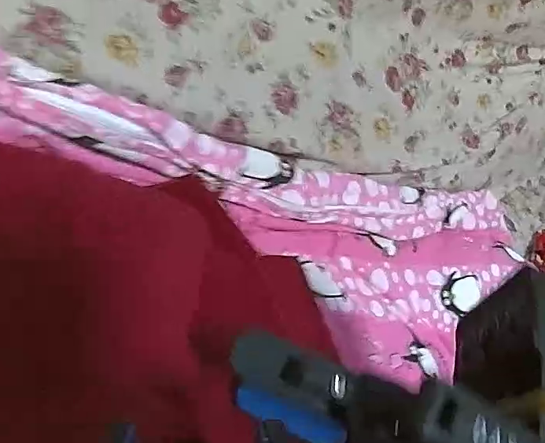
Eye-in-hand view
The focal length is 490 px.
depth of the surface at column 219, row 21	35.3 cm.
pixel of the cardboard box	Not found.
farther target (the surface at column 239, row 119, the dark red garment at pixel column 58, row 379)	The surface at column 239, row 119.
